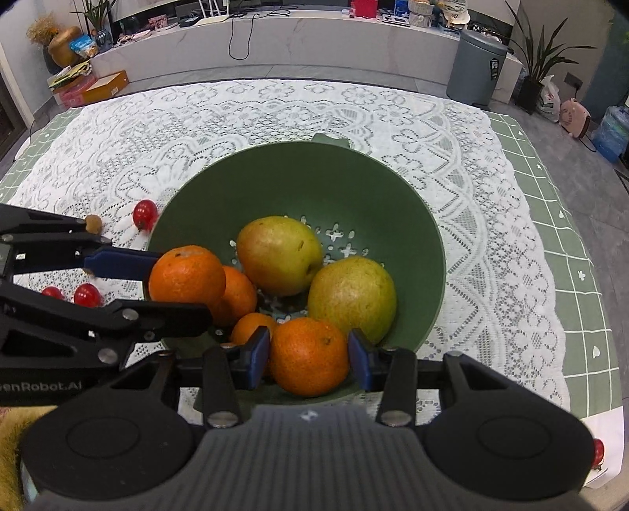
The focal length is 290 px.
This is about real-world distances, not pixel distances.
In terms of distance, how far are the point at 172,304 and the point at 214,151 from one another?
29.0cm

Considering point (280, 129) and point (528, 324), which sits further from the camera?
point (280, 129)

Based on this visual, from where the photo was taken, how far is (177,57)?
1364mm

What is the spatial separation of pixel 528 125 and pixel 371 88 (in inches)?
57.03

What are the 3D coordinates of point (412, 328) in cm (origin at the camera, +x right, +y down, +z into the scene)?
(6.2, 3.8, 16.8)

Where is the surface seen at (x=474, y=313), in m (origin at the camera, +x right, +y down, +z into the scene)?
(0.150, 0.044, 0.236)

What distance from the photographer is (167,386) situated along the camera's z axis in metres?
0.071

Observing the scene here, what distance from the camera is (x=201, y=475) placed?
1.44 inches

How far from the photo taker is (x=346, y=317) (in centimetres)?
18.2

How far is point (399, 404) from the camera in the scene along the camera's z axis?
0.063 m

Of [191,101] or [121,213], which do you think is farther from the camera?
[191,101]

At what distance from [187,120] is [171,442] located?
1.568 ft

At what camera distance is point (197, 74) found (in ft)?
4.687

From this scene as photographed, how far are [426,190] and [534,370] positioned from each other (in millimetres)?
229

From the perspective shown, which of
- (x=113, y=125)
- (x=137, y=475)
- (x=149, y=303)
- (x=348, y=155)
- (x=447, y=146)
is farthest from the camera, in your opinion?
(x=113, y=125)

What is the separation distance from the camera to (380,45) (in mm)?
1222

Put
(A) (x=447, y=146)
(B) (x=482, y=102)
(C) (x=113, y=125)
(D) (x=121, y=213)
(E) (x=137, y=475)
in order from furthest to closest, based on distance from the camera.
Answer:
(B) (x=482, y=102) → (C) (x=113, y=125) → (A) (x=447, y=146) → (D) (x=121, y=213) → (E) (x=137, y=475)

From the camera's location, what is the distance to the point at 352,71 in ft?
4.479

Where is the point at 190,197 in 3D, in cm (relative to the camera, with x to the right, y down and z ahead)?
(-9.3, -5.2, 21.2)

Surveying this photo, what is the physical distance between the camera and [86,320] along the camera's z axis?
82 mm

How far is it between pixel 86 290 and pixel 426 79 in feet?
5.806

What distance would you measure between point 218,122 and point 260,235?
28.2cm

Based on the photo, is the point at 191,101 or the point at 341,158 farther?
the point at 191,101
